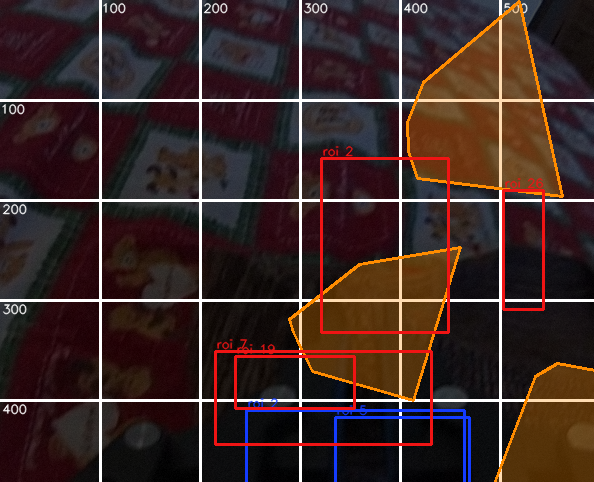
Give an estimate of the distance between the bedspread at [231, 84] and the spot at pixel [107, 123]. about 11.8 cm
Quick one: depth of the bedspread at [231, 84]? about 34.9 cm
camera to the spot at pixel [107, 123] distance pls about 27.4 cm
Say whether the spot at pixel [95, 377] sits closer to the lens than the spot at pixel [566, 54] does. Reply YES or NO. YES
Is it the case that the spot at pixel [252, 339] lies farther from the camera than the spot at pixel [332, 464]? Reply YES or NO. YES
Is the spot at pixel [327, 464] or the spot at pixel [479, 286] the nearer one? the spot at pixel [327, 464]
